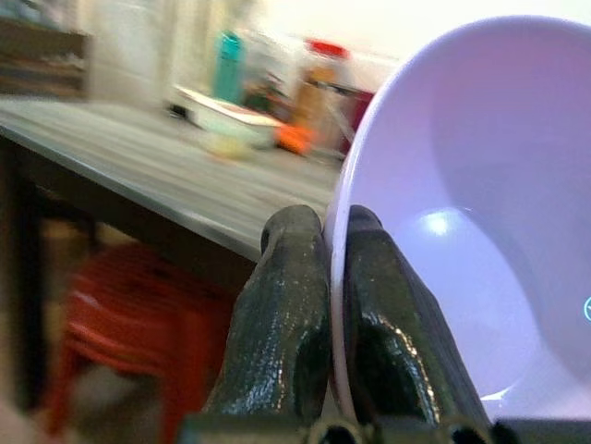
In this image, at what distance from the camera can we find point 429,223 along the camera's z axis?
13.1cm

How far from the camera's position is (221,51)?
87.9 centimetres

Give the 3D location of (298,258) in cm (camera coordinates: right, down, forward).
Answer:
(0.1, 0.7, 6.6)

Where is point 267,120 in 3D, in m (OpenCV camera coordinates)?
(-0.060, -0.207, 0.809)

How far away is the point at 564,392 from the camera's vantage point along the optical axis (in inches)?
5.02

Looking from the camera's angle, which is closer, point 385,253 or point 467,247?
point 385,253

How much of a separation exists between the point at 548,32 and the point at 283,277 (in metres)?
0.092

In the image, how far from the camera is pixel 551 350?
0.134 m

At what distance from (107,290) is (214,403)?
0.788 metres

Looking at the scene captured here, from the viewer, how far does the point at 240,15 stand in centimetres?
105.7

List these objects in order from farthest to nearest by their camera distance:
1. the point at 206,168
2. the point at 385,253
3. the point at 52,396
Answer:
1. the point at 52,396
2. the point at 206,168
3. the point at 385,253

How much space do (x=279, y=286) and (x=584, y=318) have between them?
0.128m

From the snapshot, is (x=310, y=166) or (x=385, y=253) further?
(x=310, y=166)

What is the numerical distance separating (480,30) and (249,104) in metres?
0.909

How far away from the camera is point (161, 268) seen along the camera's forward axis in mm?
831

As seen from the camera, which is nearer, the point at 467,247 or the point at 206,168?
the point at 467,247

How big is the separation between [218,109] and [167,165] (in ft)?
0.956

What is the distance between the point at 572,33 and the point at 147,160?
545 millimetres

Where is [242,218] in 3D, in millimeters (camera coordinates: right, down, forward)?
(-62, 3, 440)

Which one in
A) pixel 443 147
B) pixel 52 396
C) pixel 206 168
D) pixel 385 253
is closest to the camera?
pixel 385 253

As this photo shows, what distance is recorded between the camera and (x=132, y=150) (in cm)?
58.9

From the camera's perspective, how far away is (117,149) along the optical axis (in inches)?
22.49

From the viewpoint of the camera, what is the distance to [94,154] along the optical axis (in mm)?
518
